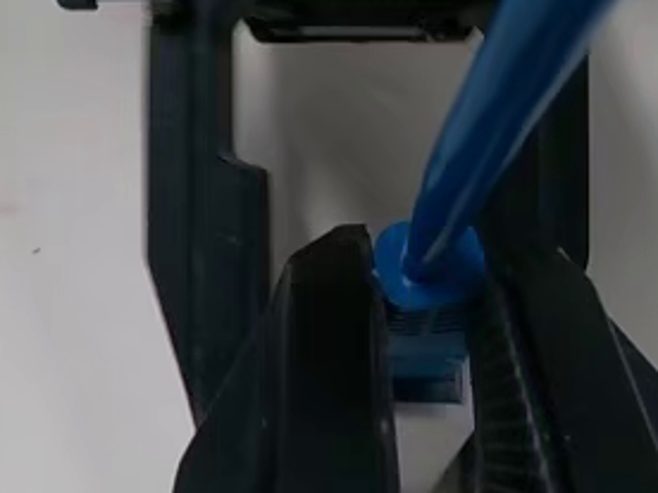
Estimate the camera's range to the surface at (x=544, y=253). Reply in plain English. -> The photo places the surface at (x=544, y=253) at a depth of 8.3 centimetres.
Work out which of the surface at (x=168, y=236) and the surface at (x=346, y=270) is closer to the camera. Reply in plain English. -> Comparing the surface at (x=168, y=236) and the surface at (x=346, y=270), the smaller distance from the camera belongs to the surface at (x=346, y=270).
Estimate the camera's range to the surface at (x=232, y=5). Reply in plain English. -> The camera depth at the surface at (x=232, y=5) is 12.0 centimetres.
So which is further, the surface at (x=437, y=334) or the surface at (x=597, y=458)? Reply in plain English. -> Checking the surface at (x=437, y=334) against the surface at (x=597, y=458), the farther from the camera turns out to be the surface at (x=437, y=334).
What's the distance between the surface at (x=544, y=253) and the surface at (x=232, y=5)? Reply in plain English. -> Between the surface at (x=544, y=253) and the surface at (x=232, y=5), the distance is 5.8 centimetres.
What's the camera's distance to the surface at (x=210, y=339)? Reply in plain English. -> The photo places the surface at (x=210, y=339) at a depth of 11.5 centimetres.
